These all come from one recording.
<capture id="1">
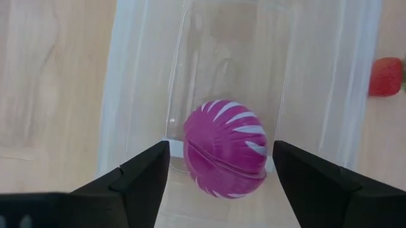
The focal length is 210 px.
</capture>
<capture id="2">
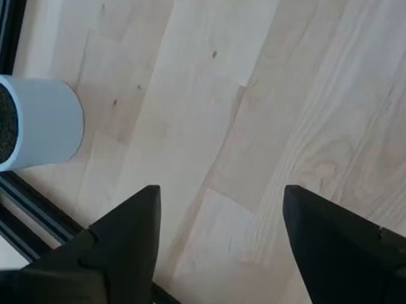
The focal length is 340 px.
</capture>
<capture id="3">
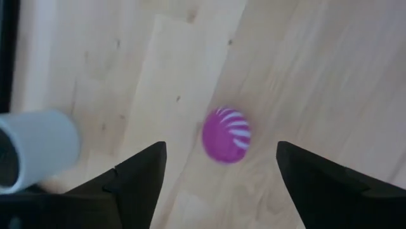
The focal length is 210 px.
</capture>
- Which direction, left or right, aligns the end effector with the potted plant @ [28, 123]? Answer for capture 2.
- left
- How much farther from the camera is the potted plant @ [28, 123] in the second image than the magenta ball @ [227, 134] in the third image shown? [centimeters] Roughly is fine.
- 13 centimetres
